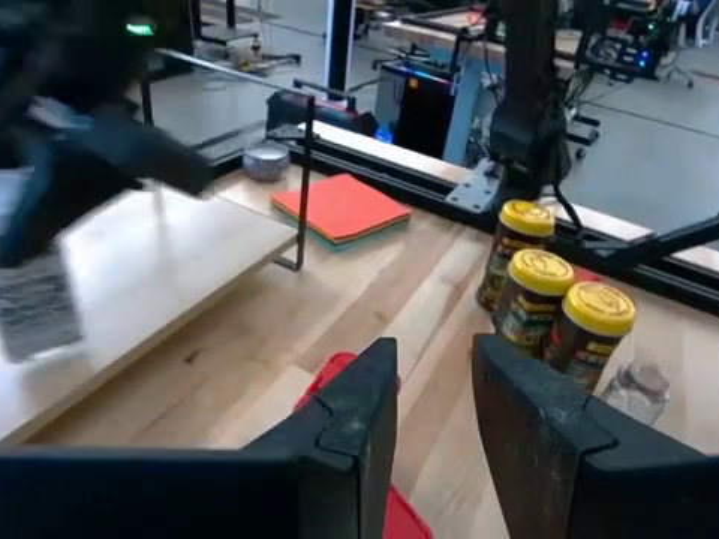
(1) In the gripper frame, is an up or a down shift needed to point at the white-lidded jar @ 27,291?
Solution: down
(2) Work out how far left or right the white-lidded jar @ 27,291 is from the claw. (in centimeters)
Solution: left 22.1cm
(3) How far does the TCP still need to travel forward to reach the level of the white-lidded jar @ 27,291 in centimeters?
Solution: 16.4cm
